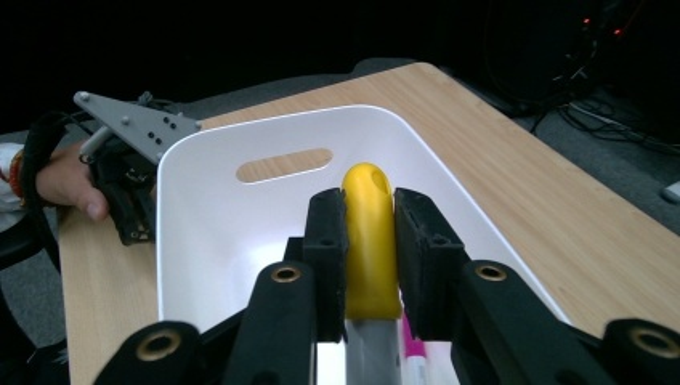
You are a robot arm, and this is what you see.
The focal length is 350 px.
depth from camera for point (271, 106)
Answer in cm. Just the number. 52.8
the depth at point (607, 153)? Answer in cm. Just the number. 154.0
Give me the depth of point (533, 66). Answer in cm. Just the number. 147.2
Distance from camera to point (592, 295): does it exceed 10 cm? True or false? true
